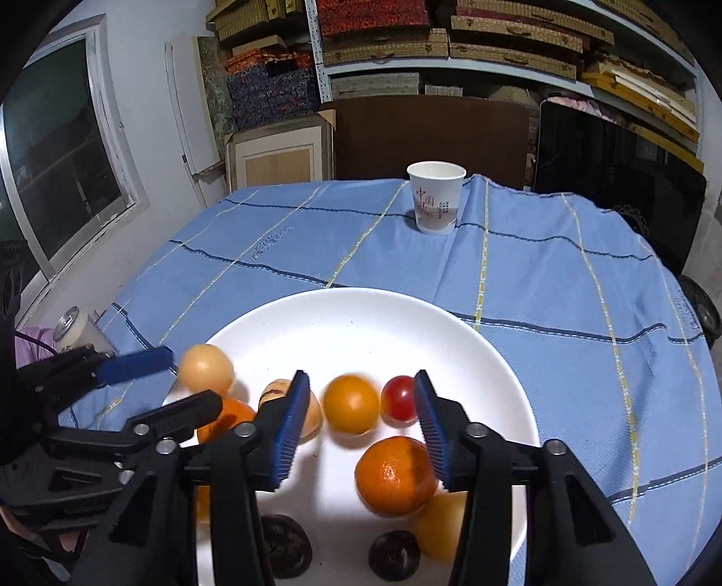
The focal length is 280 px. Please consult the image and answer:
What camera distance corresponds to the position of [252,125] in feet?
3.979

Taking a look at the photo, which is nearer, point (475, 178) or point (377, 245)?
point (377, 245)

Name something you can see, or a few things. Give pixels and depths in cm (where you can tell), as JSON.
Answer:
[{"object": "white plate", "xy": [361, 293], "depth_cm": 22.6}, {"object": "tan streaked fruit", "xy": [311, 418]}, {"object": "red cherry tomato", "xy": [400, 400], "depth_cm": 16.1}, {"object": "paper cup", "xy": [436, 202], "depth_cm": 31.1}, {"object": "drink can", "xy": [76, 331]}, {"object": "yellow-orange fruit", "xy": [352, 403], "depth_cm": 15.0}]

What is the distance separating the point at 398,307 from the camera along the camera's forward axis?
21.6 cm

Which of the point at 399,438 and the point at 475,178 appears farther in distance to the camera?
the point at 475,178

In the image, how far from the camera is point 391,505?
11.6 centimetres

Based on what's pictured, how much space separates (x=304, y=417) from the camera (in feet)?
0.344

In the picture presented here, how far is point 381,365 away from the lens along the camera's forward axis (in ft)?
0.678

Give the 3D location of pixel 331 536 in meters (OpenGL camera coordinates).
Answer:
(-0.018, -0.138, -0.124)

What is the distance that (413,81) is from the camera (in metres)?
0.864

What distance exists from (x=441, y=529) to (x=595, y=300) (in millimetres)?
289

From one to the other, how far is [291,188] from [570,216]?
53.4cm

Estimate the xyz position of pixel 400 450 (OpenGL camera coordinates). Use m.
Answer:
(0.019, -0.073, -0.128)

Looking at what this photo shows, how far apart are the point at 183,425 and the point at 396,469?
4.04 inches

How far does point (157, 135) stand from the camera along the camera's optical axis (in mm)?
853

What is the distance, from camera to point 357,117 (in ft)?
3.280

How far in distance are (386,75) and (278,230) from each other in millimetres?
1009
